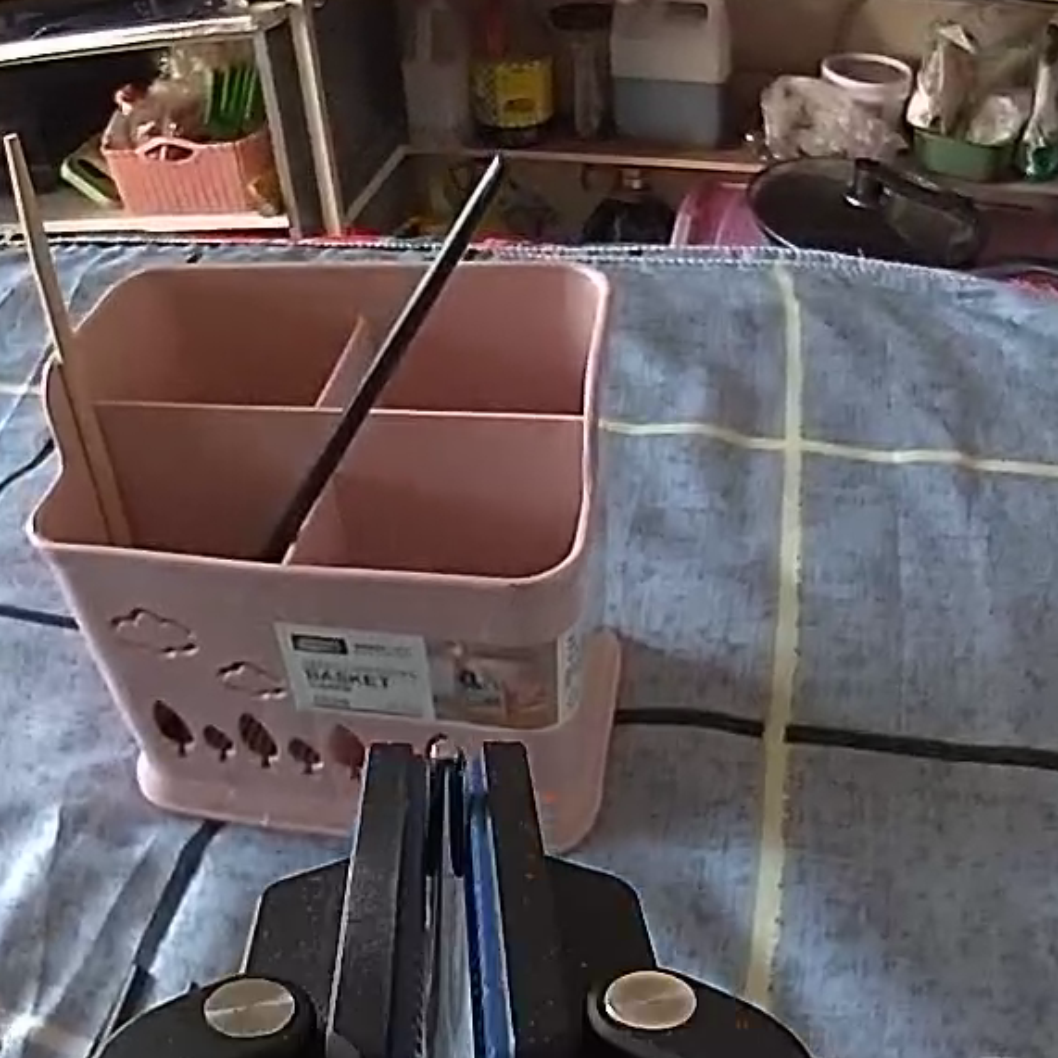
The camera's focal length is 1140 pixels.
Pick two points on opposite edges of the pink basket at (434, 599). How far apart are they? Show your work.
Physical size ≈ 17.0 cm
Edges: (324, 264), (324, 832)
Size in the image = 832 - 264 = 568 px
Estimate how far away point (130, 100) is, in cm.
141.9
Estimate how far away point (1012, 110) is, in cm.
132.4
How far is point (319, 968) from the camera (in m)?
0.087
